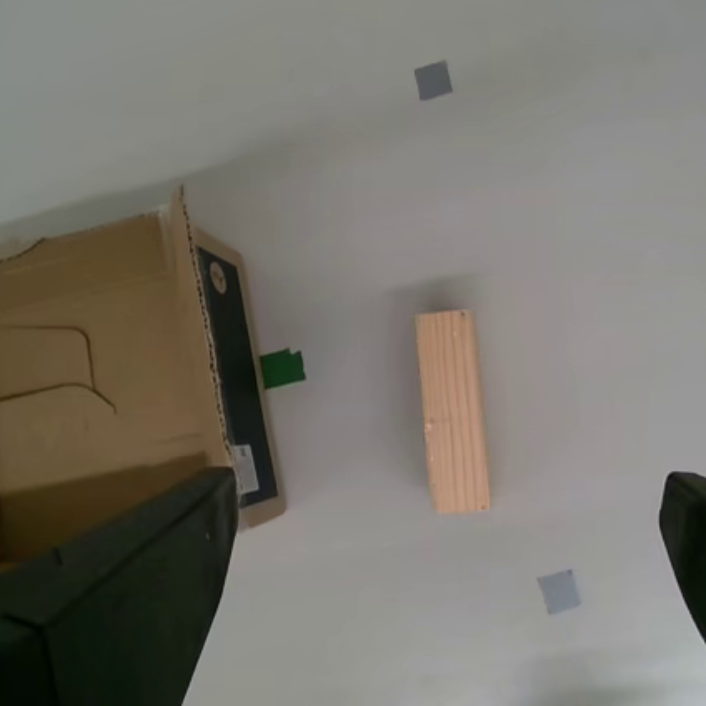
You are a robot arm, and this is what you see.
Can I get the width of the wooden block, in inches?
The breadth of the wooden block is about 1.4 inches.
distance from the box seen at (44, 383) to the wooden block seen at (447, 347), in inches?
The wooden block seen at (447, 347) lies at a distance from the box seen at (44, 383) of about 13.2 inches.
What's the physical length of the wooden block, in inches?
In the real world, the longest dimension of the wooden block is about 4.9 inches.
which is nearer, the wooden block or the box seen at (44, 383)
Between the wooden block and the box seen at (44, 383), the one closer to the camera is the wooden block.
